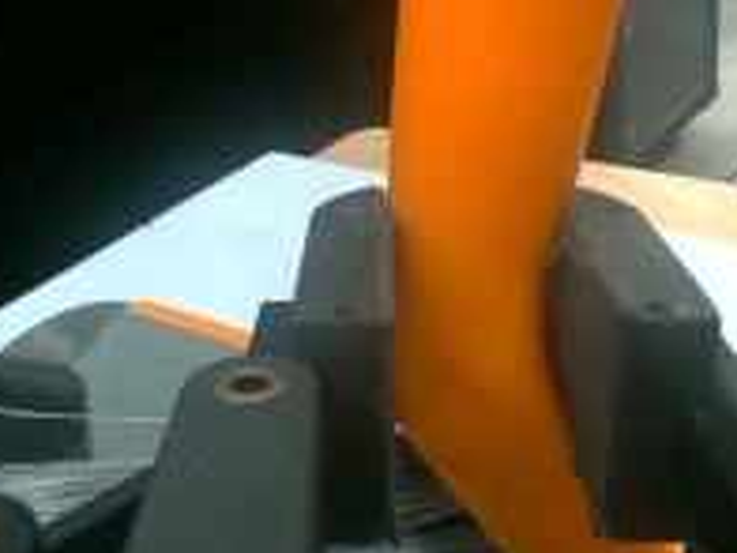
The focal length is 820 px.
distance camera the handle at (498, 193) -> roughly 9.0 centimeters
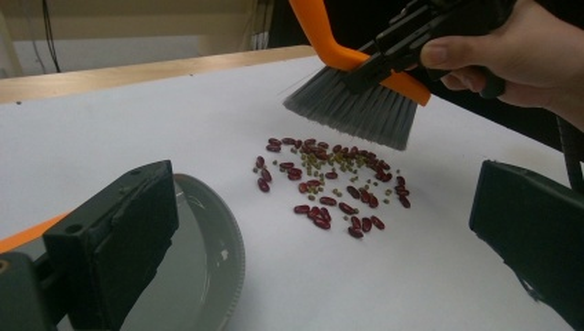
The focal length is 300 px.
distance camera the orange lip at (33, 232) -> roughly 19.5 centimeters
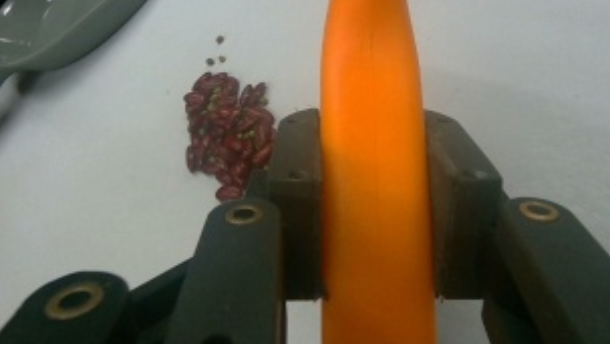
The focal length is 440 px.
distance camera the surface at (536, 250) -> roughly 6.2 centimeters
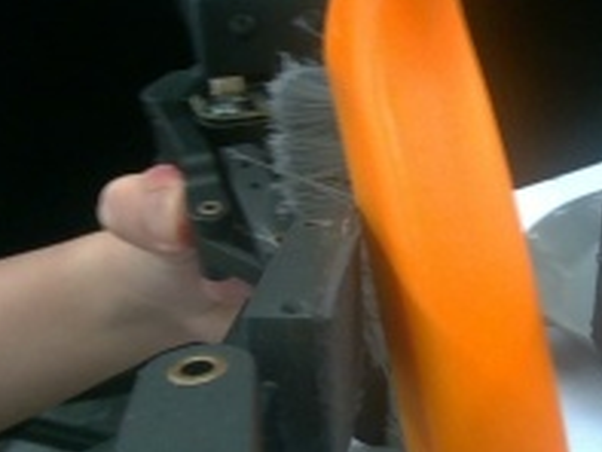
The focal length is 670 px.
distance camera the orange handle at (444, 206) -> roughly 8.2 centimeters
